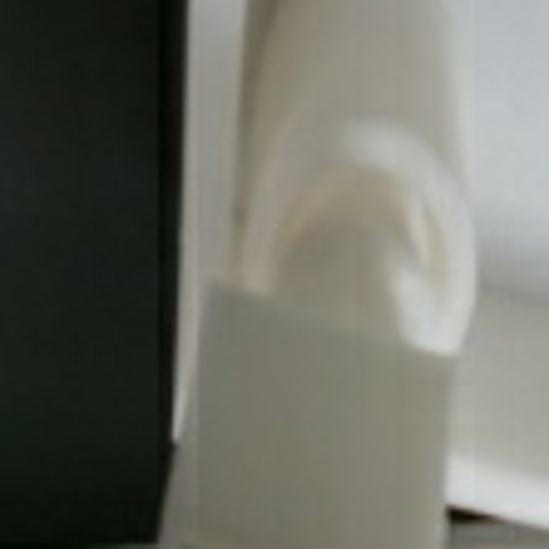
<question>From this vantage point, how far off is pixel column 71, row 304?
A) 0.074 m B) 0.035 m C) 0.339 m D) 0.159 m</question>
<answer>D)</answer>
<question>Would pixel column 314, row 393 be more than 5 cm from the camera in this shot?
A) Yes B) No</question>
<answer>A)</answer>
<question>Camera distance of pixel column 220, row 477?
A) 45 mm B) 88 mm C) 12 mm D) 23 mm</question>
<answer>B)</answer>
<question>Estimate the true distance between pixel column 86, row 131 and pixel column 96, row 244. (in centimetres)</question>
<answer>1.5 cm</answer>
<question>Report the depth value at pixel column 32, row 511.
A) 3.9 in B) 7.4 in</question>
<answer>B)</answer>
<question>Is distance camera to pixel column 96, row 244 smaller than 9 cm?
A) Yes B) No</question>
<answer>B)</answer>
